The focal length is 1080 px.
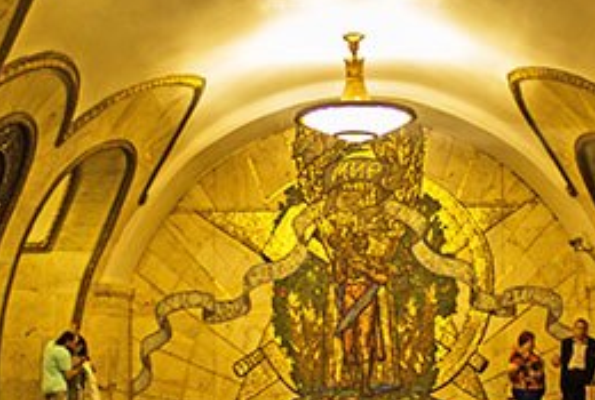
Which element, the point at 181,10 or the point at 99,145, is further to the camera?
the point at 99,145

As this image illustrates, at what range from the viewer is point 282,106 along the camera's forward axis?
12.6 metres

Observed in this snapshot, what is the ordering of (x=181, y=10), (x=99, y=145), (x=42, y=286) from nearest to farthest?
(x=181, y=10) → (x=99, y=145) → (x=42, y=286)

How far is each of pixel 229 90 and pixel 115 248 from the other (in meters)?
2.49

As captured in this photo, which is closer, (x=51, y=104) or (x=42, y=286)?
(x=51, y=104)

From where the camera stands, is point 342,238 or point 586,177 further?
point 342,238

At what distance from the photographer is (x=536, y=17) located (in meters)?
8.33

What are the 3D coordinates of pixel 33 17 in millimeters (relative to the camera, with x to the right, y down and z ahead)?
(-1686, -1167, 7064)

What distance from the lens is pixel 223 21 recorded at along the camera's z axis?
8.95 m

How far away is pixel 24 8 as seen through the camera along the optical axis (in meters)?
6.77

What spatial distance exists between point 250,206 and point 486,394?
3729mm

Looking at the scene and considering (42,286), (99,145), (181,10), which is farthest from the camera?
(42,286)

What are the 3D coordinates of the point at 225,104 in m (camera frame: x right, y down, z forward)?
(-0.76, -1.01, 11.53)

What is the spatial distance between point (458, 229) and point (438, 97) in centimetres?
198

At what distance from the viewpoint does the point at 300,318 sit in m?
13.3

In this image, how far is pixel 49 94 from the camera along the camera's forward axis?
8.22 meters

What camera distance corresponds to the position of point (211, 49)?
953 cm

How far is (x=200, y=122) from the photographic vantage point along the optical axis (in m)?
11.7

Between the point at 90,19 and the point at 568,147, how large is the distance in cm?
518

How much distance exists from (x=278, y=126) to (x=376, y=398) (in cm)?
359

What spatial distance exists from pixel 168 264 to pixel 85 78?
5.26 meters

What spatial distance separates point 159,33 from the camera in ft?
28.0

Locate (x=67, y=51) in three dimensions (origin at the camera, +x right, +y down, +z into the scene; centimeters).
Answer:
(-165, -106, 790)
